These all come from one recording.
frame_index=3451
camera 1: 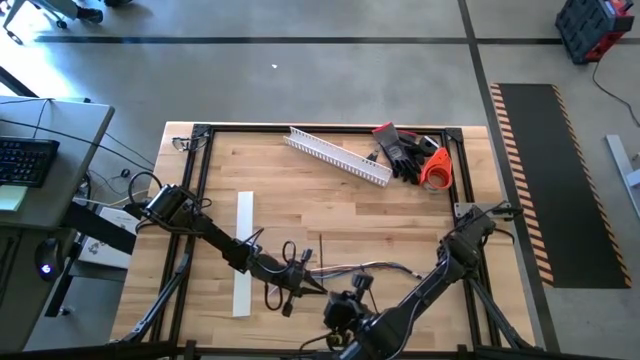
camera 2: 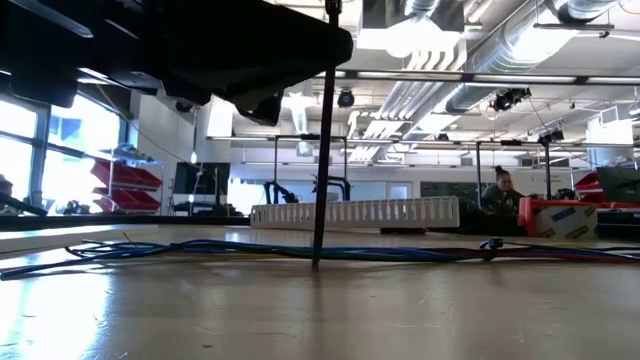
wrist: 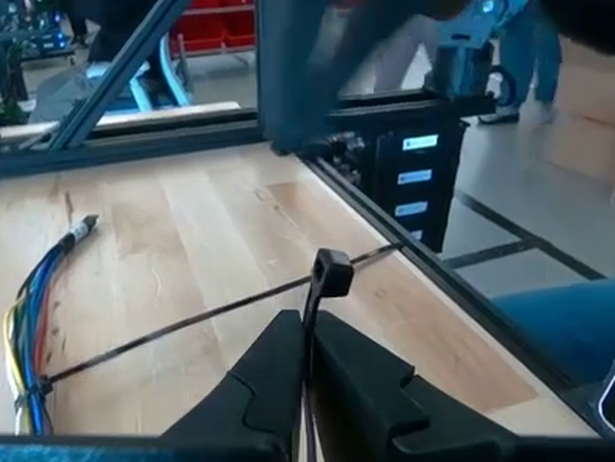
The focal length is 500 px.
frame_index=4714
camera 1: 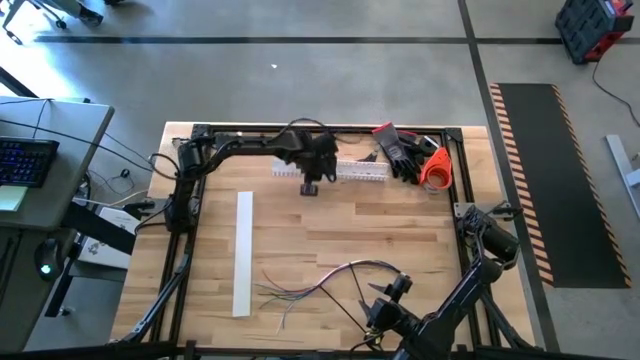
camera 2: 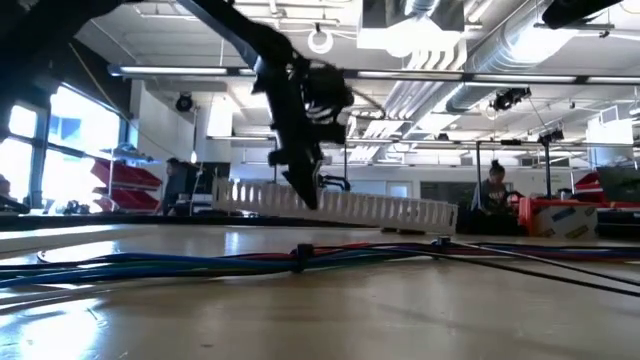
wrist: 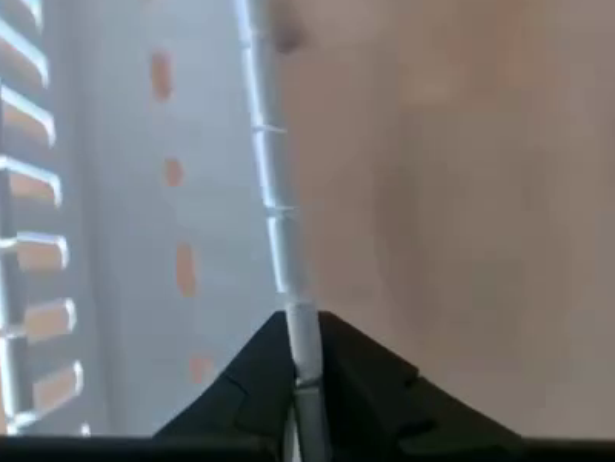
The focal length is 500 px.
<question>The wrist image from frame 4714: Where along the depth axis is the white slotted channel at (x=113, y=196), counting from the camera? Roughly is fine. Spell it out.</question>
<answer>fifteen centimetres</answer>
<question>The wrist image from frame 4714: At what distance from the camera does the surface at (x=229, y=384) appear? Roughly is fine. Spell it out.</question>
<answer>seven centimetres</answer>
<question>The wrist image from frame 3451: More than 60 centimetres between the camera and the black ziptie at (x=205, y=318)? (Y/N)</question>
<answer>N</answer>
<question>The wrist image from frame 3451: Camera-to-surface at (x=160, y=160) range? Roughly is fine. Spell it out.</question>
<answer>fifty centimetres</answer>
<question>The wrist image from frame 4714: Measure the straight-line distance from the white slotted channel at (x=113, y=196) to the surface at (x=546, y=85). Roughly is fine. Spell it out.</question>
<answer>thirteen centimetres</answer>
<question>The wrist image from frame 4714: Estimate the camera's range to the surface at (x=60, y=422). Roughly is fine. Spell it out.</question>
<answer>fifteen centimetres</answer>
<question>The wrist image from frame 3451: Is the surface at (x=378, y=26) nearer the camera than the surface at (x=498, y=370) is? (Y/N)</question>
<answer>Y</answer>
